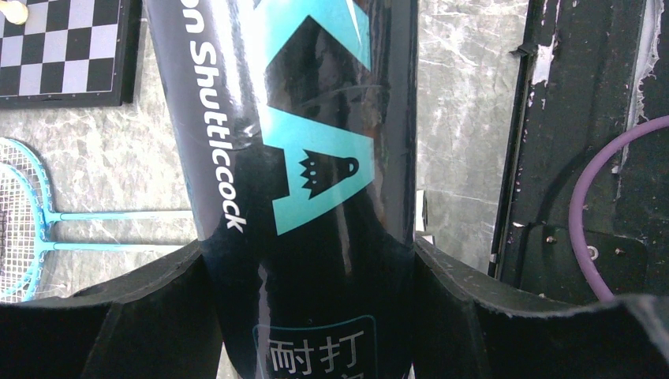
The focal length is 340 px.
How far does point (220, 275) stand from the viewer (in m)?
0.089

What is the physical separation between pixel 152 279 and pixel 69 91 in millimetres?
393

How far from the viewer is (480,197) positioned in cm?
25.9

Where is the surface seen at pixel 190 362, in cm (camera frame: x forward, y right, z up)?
(9.8, -4.2, -4.9)

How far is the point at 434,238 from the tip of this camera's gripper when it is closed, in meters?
0.146

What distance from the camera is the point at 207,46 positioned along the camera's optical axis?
64 millimetres

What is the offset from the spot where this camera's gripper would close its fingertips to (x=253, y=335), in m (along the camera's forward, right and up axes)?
(-0.059, -0.015, -0.021)

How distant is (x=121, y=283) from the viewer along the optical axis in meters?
0.082

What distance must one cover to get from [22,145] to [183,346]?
1.542 ft

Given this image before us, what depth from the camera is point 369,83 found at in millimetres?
69

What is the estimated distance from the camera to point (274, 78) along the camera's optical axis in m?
0.064

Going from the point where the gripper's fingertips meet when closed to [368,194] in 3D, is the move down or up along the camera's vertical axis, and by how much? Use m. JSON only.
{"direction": "up", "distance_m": 0.017}

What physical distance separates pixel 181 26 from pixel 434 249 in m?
0.093

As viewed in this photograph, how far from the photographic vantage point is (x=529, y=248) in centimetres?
24.0

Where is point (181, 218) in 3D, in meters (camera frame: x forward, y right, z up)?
(0.338, -0.151, -0.026)

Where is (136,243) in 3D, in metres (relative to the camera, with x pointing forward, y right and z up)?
(0.354, -0.207, -0.054)

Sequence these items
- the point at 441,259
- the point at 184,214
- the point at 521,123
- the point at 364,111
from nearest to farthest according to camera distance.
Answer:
the point at 364,111 → the point at 441,259 → the point at 521,123 → the point at 184,214

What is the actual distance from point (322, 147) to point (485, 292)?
50mm

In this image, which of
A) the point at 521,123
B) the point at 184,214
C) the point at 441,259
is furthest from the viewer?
the point at 184,214

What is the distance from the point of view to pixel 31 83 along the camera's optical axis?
386 mm

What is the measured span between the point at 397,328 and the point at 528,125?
0.217 metres

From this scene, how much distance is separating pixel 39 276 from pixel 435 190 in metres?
0.439

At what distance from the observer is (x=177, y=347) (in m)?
0.090

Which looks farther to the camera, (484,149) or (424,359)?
(484,149)

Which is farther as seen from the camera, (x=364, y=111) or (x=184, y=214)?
(x=184, y=214)

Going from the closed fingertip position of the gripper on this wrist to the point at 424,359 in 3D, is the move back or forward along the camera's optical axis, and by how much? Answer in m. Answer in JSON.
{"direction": "back", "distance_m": 0.040}

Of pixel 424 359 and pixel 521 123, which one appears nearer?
pixel 424 359
